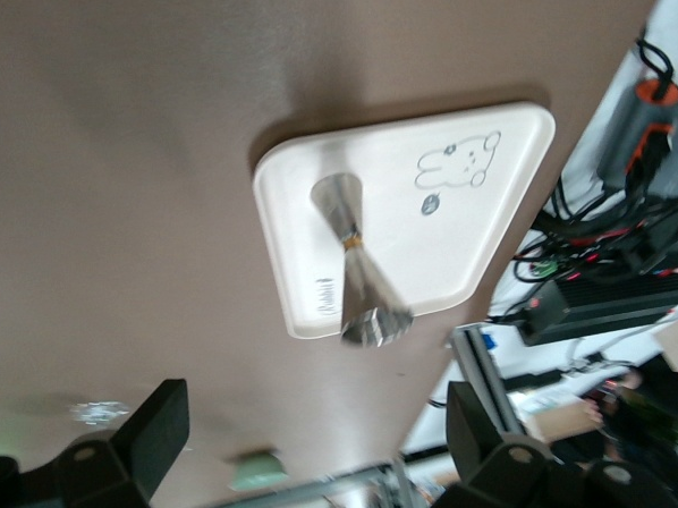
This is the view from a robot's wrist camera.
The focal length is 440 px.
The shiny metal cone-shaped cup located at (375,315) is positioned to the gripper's right.
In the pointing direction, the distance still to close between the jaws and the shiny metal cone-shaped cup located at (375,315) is 9.7 cm.
